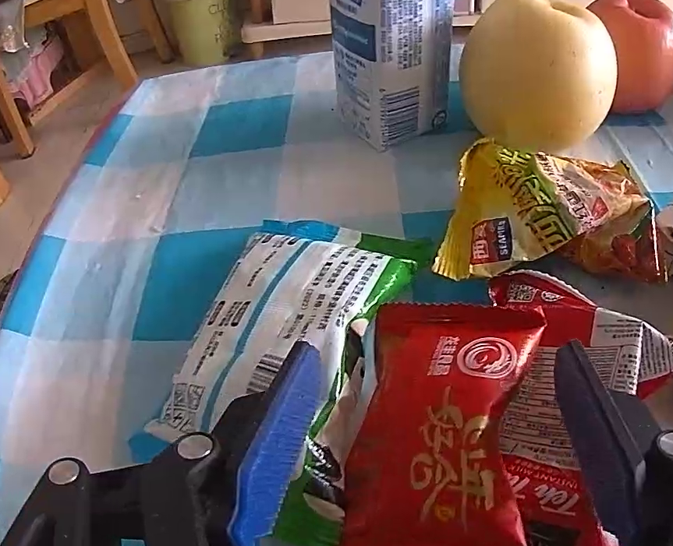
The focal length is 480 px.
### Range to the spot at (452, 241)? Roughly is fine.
6 inches

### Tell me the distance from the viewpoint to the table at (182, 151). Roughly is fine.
10 inches

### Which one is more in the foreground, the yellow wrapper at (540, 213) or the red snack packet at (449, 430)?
the red snack packet

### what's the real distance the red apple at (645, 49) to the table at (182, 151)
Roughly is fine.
10 inches

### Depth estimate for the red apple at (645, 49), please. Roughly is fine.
8 inches

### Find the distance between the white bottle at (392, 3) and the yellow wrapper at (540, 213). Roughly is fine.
4 inches

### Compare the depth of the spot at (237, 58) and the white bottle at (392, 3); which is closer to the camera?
the white bottle at (392, 3)

